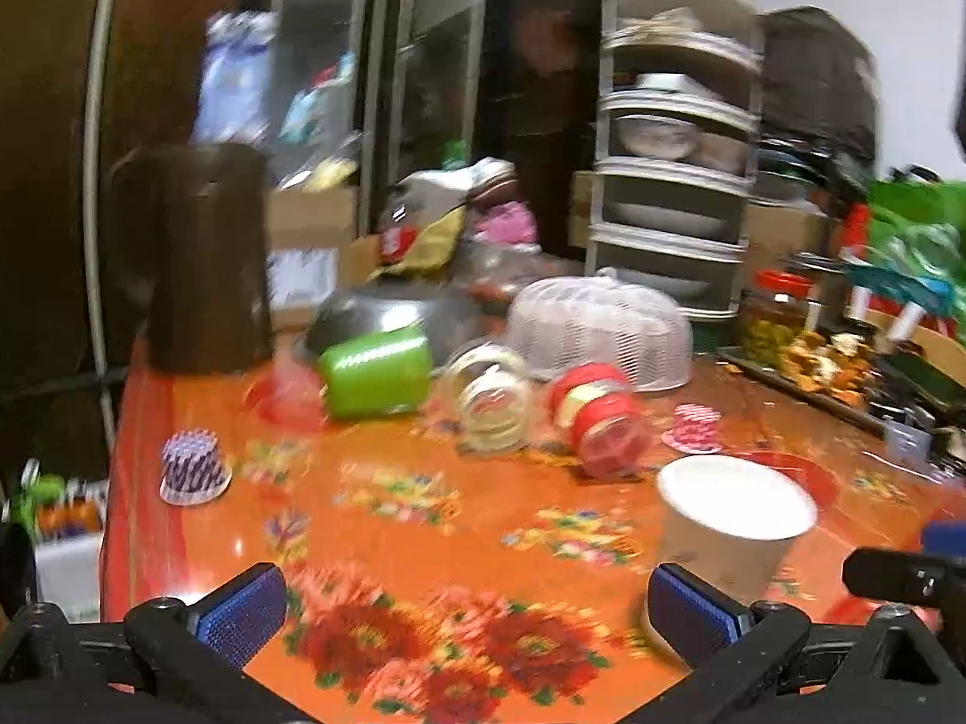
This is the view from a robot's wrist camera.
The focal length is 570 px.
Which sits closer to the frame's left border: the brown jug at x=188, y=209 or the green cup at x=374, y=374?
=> the brown jug
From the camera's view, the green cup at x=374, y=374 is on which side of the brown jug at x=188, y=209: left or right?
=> right
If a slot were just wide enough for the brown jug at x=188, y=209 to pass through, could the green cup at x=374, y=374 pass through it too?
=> yes
